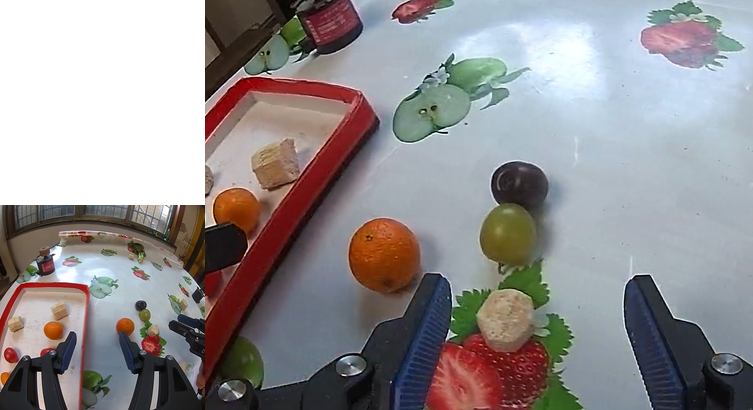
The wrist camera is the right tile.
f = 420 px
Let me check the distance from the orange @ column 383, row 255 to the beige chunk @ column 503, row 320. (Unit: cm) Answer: Best guess: 6.4 centimeters.
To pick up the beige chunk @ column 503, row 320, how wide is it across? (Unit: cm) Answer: Looks like 2.4 centimeters.
